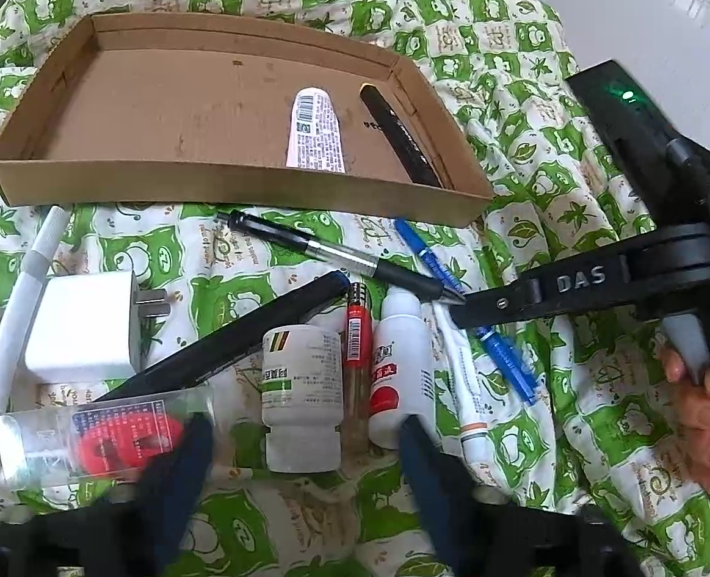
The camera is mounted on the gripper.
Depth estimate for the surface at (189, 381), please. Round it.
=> From where the picture was taken, the surface at (189, 381) is about 14 centimeters away.
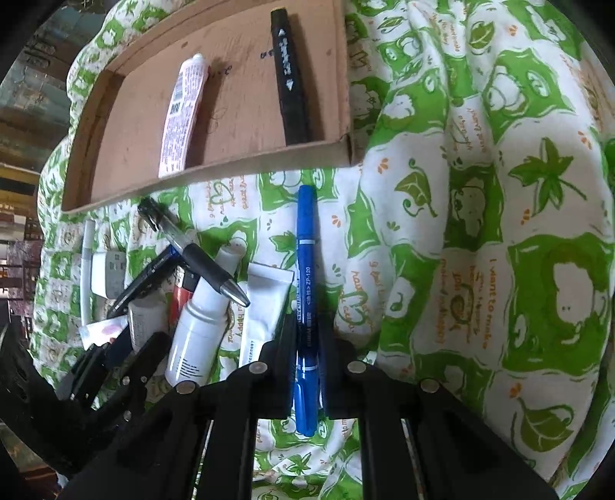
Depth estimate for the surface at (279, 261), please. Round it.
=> From where the picture was taken, the surface at (279, 261) is about 12 centimeters away.
